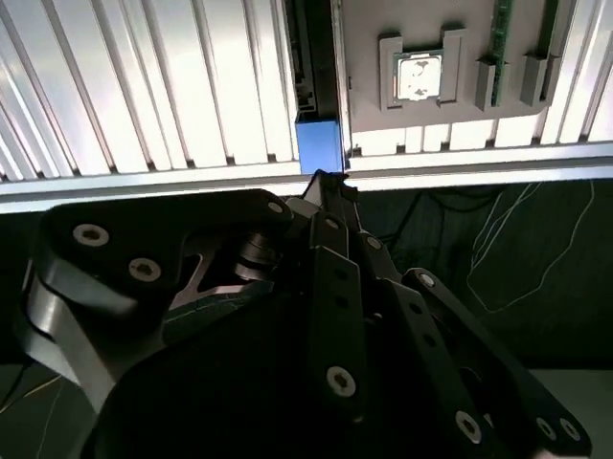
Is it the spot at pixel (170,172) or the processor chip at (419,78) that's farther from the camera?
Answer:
It's the spot at pixel (170,172).
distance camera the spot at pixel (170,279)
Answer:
The spot at pixel (170,279) sits about 73 mm away.
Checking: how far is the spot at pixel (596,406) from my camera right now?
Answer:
Somewhere near 1633 mm.
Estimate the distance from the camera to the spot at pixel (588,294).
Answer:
The depth is 1526 mm.
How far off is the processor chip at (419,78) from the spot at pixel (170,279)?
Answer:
Roughly 278 mm.
